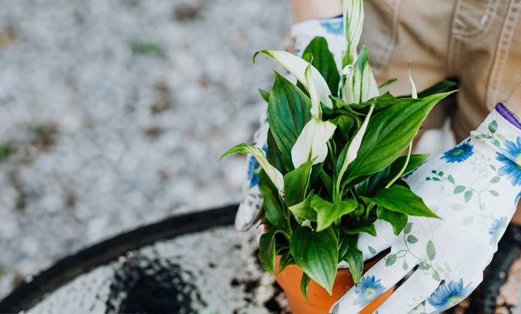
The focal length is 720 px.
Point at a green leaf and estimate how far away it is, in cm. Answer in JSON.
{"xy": [390, 135], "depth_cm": 59.5}
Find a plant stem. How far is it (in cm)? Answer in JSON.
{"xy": [403, 167], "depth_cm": 61.0}
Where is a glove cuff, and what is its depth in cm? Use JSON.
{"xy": [321, 31], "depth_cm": 78.6}
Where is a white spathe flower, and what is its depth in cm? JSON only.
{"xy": [300, 74], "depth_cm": 59.6}
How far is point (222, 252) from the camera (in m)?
0.813
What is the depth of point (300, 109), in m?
0.631
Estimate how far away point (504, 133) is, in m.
0.661
